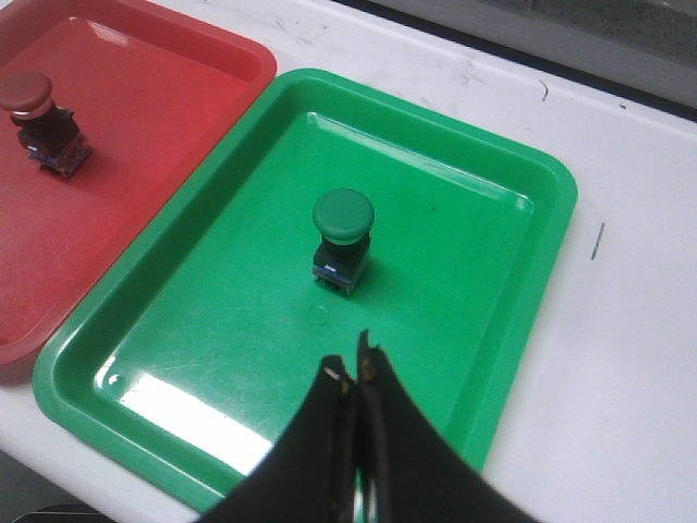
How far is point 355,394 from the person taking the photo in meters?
0.093

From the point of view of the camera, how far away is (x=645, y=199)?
0.434 metres

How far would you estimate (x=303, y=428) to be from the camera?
82mm

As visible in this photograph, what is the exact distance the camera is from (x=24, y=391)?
334 millimetres

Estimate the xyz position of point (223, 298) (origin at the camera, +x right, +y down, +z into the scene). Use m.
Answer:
(-0.085, 0.034, 0.374)

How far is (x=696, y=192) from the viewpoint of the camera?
0.440 metres

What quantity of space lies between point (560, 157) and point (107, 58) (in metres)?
0.413

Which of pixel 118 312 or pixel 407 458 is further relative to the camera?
pixel 118 312

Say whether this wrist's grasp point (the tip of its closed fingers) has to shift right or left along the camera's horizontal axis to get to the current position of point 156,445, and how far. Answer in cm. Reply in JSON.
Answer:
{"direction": "left", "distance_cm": 11.3}

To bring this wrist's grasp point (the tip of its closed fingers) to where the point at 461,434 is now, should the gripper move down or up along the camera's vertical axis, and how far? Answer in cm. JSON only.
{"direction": "down", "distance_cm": 7.6}

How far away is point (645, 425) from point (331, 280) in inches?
8.62

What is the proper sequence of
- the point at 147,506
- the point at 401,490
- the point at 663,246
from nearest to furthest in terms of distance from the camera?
the point at 401,490 → the point at 147,506 → the point at 663,246

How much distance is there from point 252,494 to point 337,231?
256 mm

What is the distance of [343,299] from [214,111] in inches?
8.25

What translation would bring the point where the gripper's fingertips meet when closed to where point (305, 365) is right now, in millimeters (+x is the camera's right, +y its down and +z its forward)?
(-29, 45, 235)

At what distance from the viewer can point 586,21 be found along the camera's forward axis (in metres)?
0.449

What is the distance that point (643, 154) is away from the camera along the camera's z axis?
0.459 meters

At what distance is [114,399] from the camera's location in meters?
0.334

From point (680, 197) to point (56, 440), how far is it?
482mm

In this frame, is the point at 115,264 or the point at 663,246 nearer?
the point at 115,264

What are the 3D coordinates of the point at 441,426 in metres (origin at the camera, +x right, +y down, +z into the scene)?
(0.060, 0.111, 0.335)

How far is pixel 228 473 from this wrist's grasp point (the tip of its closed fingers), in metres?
0.231

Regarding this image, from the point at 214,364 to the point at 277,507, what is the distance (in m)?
0.300

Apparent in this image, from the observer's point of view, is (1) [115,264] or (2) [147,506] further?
(1) [115,264]

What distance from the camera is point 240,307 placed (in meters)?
0.371

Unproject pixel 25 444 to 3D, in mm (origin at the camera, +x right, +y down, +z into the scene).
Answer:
(-188, 115, 319)

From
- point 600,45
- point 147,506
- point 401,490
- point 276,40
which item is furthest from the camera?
point 276,40
